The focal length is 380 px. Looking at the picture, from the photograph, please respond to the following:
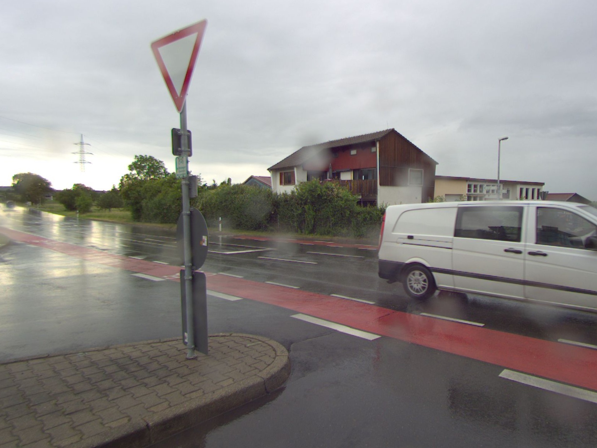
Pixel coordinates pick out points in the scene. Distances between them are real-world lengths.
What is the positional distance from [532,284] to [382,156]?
27.1 metres

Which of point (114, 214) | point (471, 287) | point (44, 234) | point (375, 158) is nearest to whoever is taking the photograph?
point (471, 287)

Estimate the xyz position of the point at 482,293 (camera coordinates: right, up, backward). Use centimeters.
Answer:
(314, -113, -628)

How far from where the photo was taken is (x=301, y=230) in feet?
86.1

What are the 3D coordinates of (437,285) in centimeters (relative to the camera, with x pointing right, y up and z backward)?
(260, -111, -695)

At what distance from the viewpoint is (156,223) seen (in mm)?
37989

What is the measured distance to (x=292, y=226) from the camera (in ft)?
89.4

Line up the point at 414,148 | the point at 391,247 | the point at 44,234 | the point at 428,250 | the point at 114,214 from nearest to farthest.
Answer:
the point at 428,250
the point at 391,247
the point at 44,234
the point at 414,148
the point at 114,214

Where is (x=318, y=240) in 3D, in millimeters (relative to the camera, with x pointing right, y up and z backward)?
(1353, -1074, -25624)

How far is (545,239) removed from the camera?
18.7 feet

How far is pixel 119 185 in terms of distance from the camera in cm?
4593

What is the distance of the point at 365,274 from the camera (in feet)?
26.5

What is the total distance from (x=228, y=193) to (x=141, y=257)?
17.9 metres

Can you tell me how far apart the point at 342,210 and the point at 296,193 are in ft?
13.8

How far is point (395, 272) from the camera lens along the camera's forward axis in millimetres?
7502

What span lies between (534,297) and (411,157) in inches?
1165

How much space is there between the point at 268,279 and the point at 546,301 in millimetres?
5595

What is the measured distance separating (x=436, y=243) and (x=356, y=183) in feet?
86.3

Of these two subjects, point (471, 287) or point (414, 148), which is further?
point (414, 148)

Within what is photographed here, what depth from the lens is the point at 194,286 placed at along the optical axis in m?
8.02

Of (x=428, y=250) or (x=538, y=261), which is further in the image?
(x=428, y=250)

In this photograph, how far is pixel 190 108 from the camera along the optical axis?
362 centimetres

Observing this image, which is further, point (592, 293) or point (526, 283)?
point (526, 283)
